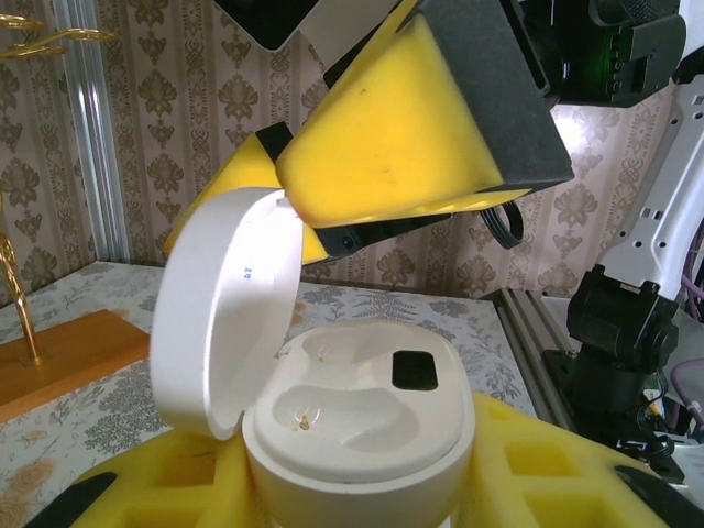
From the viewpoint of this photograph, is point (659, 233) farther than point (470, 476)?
Yes

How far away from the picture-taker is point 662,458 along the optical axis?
0.385 metres

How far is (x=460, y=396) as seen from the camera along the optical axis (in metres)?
0.069

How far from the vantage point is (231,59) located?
68.2 centimetres

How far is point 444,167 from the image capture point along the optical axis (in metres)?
0.079

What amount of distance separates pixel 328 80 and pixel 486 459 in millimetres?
139

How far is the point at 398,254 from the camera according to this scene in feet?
2.482

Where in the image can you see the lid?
(220,319)

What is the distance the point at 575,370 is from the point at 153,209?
0.729 metres

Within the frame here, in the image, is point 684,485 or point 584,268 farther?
point 584,268

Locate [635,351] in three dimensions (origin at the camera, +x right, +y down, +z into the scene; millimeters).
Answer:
(251, 78, 381)

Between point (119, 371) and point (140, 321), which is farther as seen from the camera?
point (140, 321)

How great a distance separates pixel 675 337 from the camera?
1.274ft

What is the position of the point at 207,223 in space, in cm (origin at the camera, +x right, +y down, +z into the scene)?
(-2.1, -0.6, 6.1)

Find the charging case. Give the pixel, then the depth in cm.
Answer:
(352, 407), 6.7 cm

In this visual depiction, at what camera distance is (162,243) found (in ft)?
2.667

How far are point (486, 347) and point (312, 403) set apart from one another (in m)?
0.540

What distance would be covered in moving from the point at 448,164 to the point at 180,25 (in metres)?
0.754

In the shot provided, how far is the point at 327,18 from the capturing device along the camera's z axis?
0.507 feet
